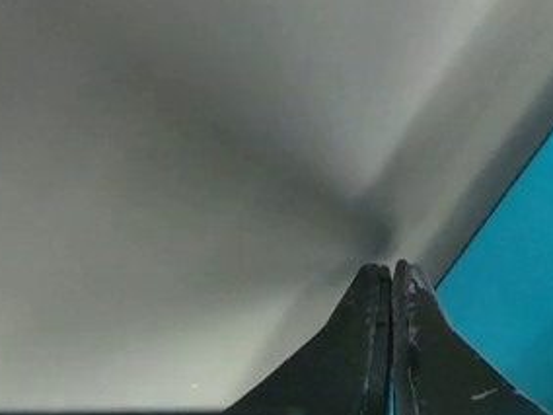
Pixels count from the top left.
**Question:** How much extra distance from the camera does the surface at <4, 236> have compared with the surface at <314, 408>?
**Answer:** 29 millimeters

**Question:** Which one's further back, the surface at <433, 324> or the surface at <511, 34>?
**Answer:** The surface at <511, 34>

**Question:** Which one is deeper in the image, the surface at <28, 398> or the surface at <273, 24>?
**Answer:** The surface at <28, 398>

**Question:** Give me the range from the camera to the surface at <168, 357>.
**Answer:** 143 millimeters

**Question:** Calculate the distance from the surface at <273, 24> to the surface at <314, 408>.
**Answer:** 53 millimeters

